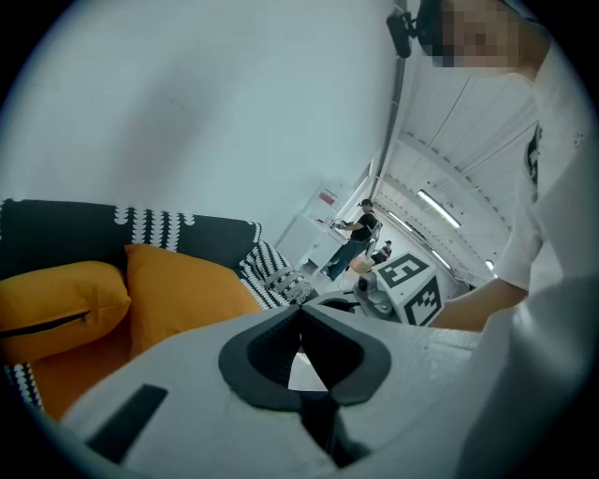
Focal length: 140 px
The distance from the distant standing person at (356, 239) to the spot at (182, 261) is 99.5 in.
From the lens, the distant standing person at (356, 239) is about 97.8 in away.
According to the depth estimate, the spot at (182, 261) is 16.4 in from the camera.
